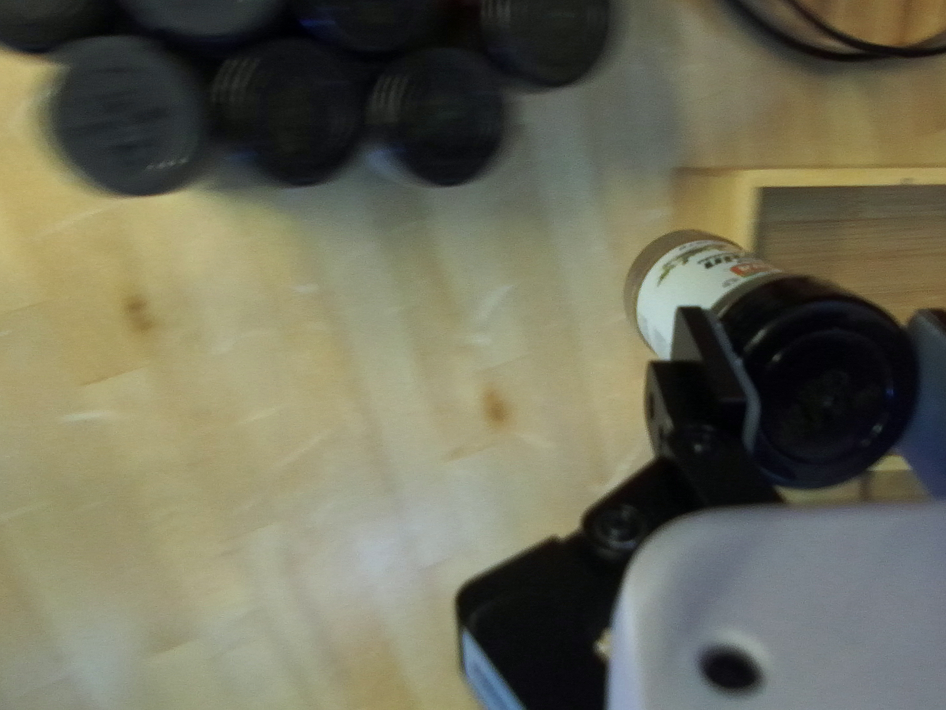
(1) How far from the camera would you say the smaller black-lidded spice jar near x=439, y=102 is, in centimeters? Just the number.
Solution: 21.9
(2) Is the breadth of the smaller black-lidded spice jar near x=439, y=102 smaller than 2.5 cm? (yes/no)
Solution: no
